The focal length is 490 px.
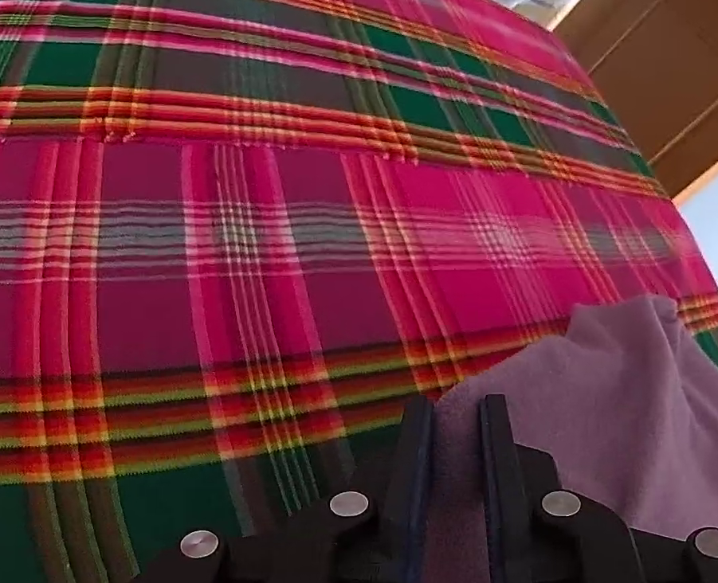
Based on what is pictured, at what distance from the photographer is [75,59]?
18.8 cm

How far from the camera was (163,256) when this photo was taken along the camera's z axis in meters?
0.165

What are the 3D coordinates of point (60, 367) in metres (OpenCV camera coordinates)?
(-0.094, 0.023, 0.131)

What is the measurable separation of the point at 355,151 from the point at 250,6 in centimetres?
13.5

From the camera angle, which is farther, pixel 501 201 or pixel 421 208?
pixel 501 201

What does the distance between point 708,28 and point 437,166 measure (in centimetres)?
126.7

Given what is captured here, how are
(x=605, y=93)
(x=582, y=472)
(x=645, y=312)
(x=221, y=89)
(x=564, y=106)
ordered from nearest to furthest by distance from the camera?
(x=582, y=472) < (x=645, y=312) < (x=221, y=89) < (x=564, y=106) < (x=605, y=93)

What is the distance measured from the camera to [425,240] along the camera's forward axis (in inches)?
8.89

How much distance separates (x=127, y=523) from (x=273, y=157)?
0.514 ft

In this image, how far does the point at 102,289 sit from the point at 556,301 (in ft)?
0.694

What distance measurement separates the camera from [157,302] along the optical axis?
156 mm

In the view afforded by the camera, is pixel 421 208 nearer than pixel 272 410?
No

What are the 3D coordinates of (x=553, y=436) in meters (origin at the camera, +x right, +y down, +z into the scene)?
(0.060, 0.046, 0.141)

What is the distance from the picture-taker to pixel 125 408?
0.441 ft

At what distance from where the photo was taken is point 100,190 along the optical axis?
16.6cm

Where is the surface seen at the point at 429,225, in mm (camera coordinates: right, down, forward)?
(33, -31, 232)

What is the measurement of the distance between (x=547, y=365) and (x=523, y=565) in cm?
10.1

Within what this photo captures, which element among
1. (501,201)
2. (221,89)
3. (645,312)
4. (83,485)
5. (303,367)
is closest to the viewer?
(83,485)

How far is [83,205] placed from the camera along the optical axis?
0.160m

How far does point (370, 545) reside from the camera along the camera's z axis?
0.071 m

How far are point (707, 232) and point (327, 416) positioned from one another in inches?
56.89

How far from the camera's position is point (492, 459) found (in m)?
0.092

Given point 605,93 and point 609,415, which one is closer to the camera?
point 609,415
